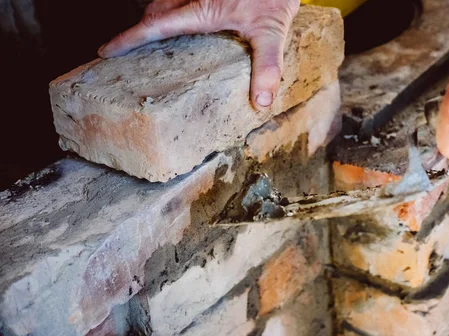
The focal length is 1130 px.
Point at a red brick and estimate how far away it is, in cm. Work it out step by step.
Pixel: (186, 96)
Opposite edges: (60, 134), (342, 50)
Size in the image = sqrt((342 - 60)^2 + (134 - 50)^2) = 294 px
Physical size ≈ 23.0 cm
Distance = focal length * physical size / size in the image = 1130 * 23.0 / 294 = 88.4 cm
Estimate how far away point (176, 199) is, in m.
0.871
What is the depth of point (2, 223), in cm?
83.1
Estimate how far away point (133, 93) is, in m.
0.865
